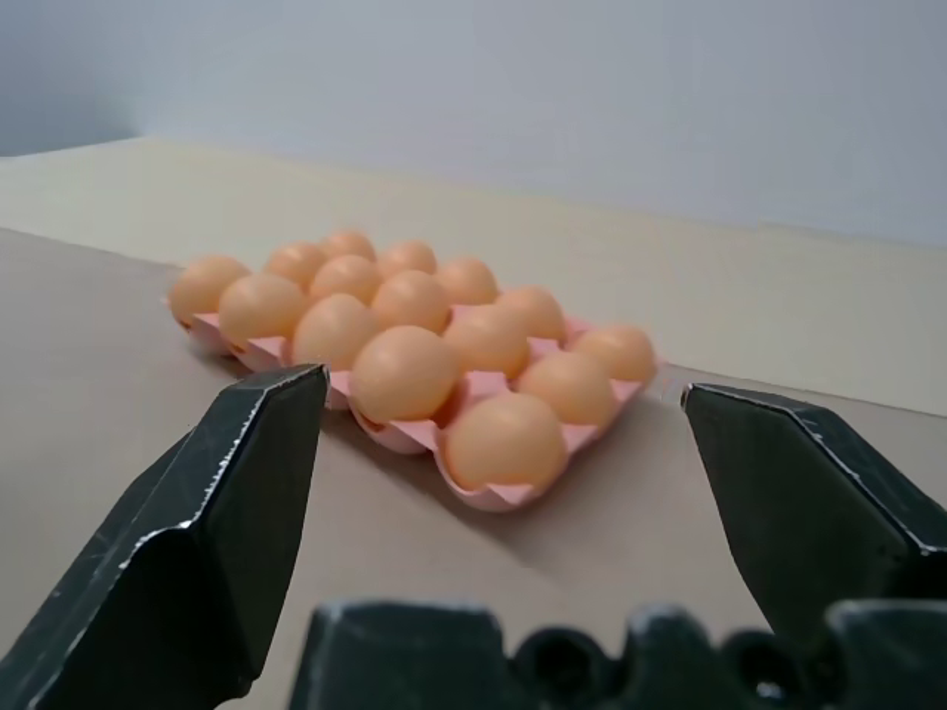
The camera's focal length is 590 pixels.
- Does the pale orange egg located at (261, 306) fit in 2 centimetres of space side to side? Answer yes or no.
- No.
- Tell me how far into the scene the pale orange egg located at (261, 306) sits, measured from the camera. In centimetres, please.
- About 27.0 centimetres.
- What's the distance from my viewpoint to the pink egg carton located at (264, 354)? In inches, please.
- About 10.5 inches.
